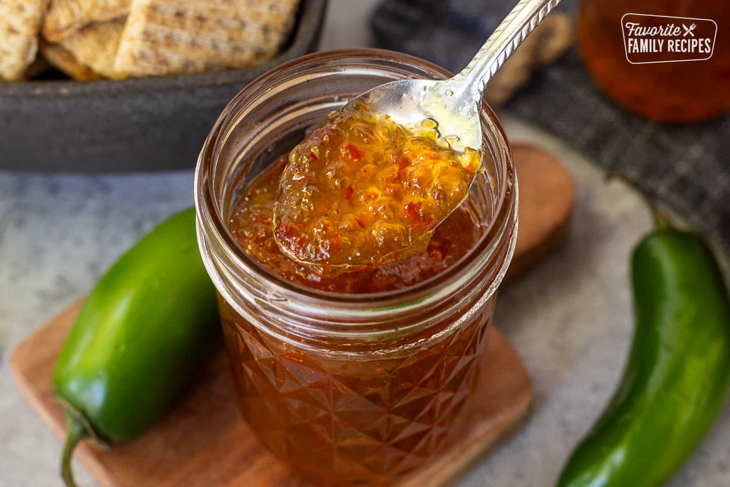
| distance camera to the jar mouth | 25.5 cm |
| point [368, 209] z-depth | 27.3 cm |
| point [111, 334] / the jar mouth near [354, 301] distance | 9.0 cm |
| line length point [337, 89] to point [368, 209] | 4.6 cm |
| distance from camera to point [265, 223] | 29.5 cm |
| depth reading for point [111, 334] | 31.8 cm |
